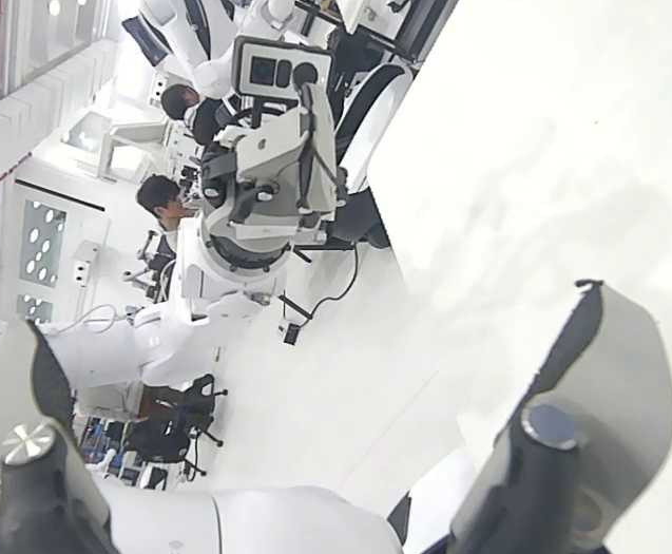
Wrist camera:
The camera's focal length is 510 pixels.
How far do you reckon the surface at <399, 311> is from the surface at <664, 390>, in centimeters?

189 centimeters.

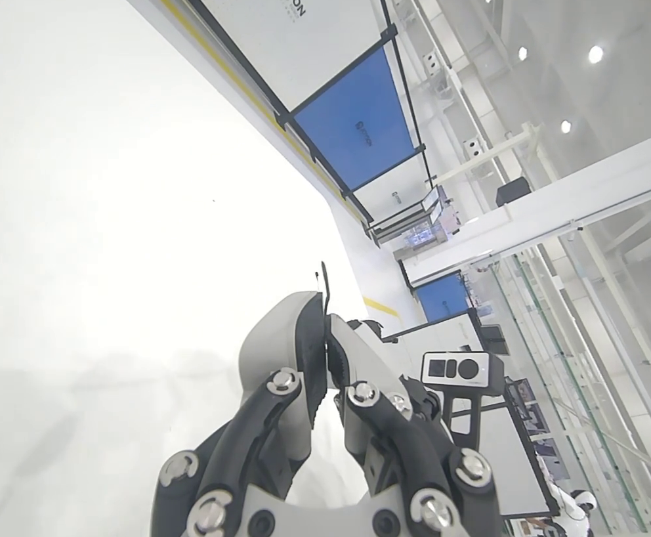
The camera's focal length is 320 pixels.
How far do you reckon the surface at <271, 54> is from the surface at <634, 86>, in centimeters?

318 centimeters.

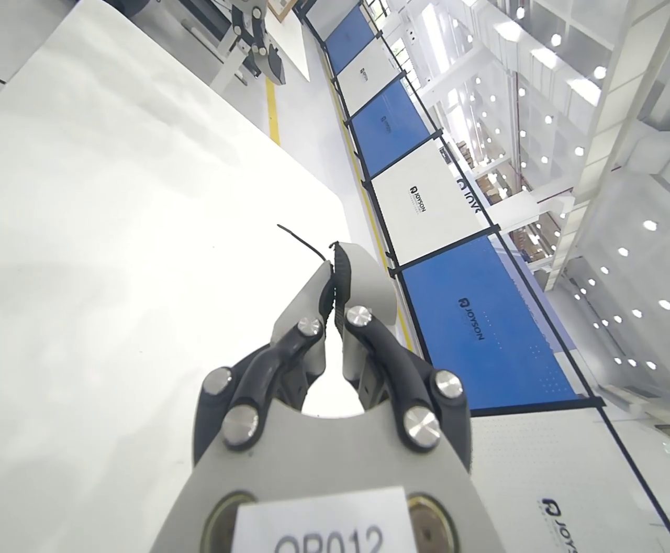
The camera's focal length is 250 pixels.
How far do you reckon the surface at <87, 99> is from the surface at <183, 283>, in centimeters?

23 centimeters.

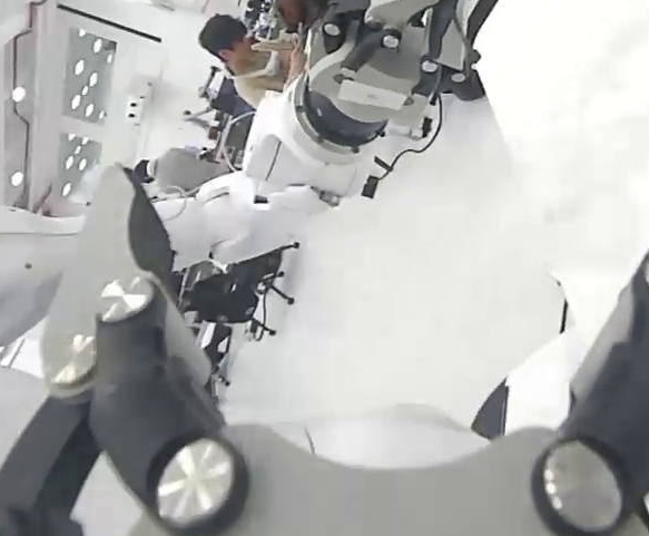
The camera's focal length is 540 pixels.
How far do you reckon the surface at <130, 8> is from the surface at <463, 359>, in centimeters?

506 centimeters.

